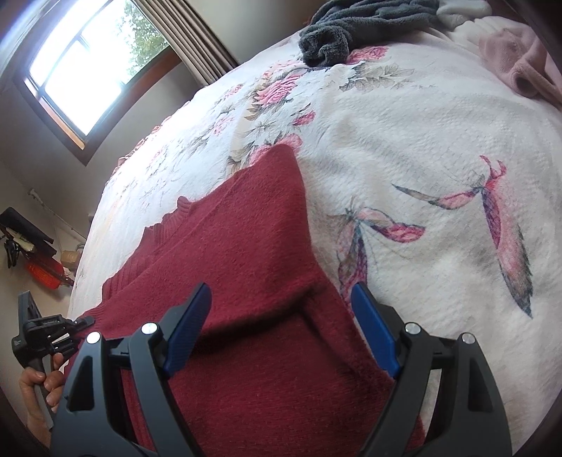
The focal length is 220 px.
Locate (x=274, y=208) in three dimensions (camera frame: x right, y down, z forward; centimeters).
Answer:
(-0.7, -1.9, 18.7)

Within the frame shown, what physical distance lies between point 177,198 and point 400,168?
0.37 m

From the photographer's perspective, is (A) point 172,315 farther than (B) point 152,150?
No

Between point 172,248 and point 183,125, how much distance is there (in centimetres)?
68.6

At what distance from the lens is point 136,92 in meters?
1.21

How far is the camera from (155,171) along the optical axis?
0.61 m

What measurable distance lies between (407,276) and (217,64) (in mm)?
1701

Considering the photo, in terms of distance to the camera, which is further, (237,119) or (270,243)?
(237,119)

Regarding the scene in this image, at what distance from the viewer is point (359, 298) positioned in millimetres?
100

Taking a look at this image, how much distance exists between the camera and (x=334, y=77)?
294 millimetres

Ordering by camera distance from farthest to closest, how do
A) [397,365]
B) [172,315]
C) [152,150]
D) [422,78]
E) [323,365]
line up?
[152,150] → [422,78] → [323,365] → [172,315] → [397,365]

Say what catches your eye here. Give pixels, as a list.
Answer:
- pink garment (519, 59)
- window (81, 66)
- grey garment (351, 27)

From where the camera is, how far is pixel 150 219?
41.0 cm

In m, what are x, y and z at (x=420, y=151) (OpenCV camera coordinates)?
(0.118, -0.068, 0.148)

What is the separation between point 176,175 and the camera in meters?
0.47

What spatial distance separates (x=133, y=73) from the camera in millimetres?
1095

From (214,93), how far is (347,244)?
91.3 centimetres

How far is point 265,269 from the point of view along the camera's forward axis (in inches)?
6.26
